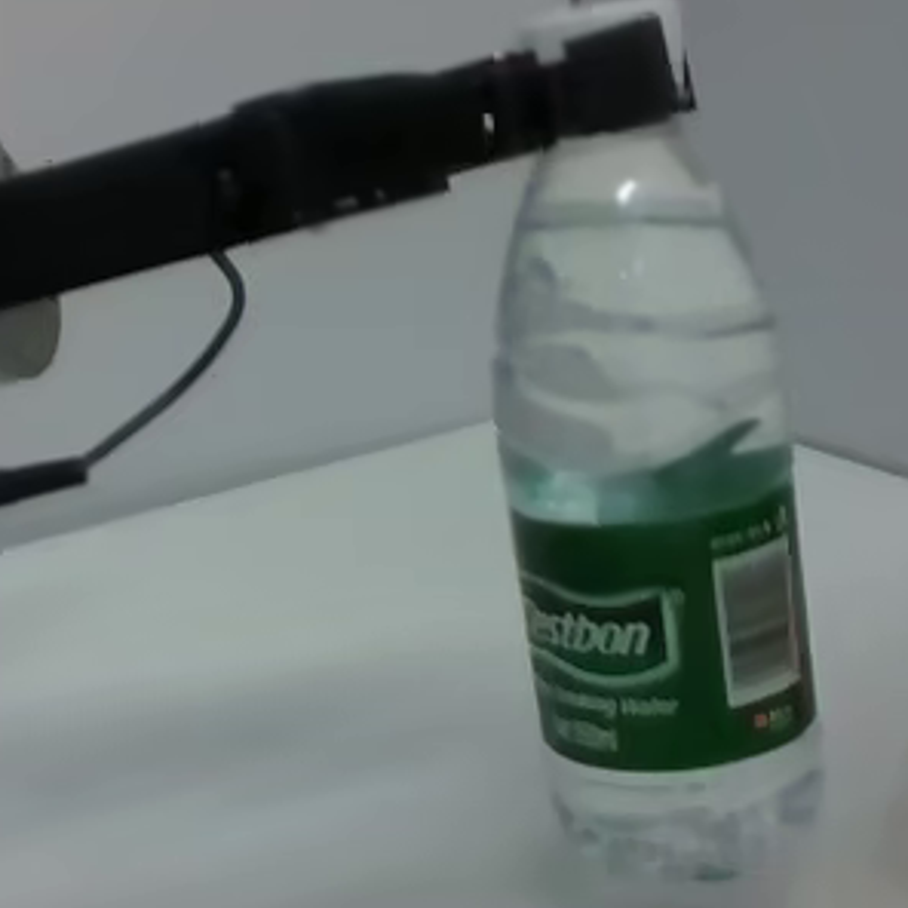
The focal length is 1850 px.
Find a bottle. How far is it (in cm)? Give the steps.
Position in the image: (645, 446)
Edges: (519, 556), (792, 517)
Size in the image = sqrt((792 - 519)^2 + (556 - 517)^2) = 276 px
Actual size: about 5.8 cm
Distance = focal length * actual size / size in the image = 1850 * 5.8 / 276 = 38.9 cm
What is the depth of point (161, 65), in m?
0.810
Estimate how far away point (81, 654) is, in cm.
68.1
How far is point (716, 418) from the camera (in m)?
0.373
